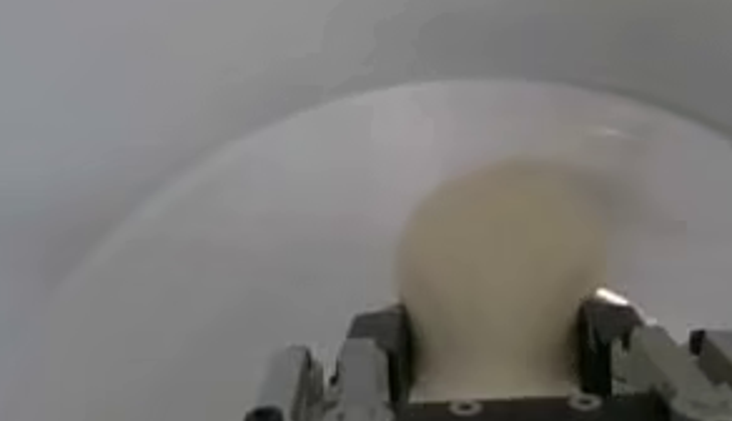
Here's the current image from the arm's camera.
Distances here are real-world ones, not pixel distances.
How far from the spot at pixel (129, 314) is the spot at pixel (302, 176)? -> about 6.6 cm
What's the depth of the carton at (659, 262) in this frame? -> not in frame
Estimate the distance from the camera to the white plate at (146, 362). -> about 26.2 cm
